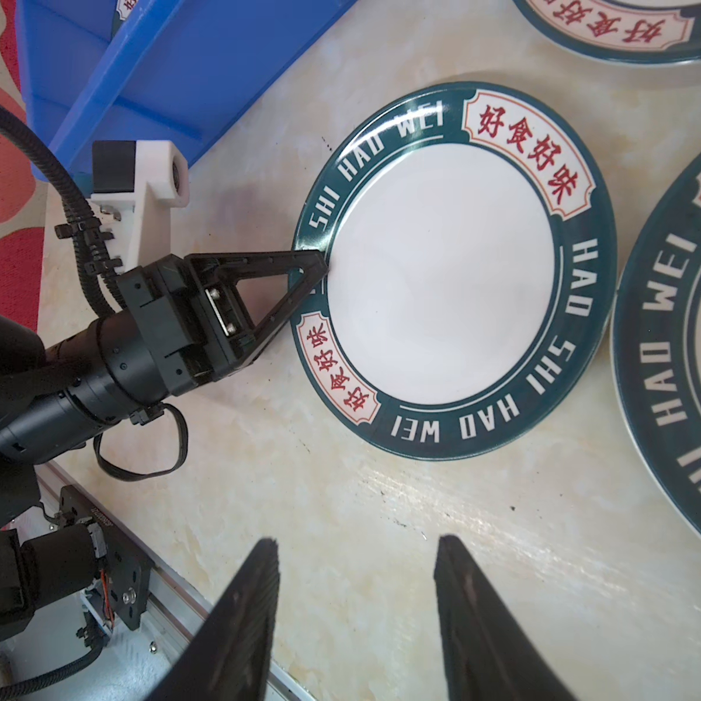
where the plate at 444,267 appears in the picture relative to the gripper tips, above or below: Above.
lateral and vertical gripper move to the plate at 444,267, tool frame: Right 5.2cm, then up 2.1cm.
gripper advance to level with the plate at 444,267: 14.6cm.
